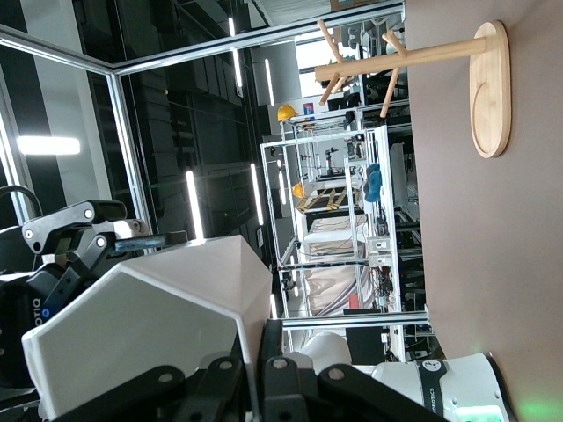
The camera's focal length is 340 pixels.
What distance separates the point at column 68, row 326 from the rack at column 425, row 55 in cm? 61.0
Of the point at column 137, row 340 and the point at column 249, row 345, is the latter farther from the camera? No
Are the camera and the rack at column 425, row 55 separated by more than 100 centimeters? No
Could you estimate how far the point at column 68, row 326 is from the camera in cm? 14.9
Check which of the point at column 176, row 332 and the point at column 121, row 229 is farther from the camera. point at column 121, row 229
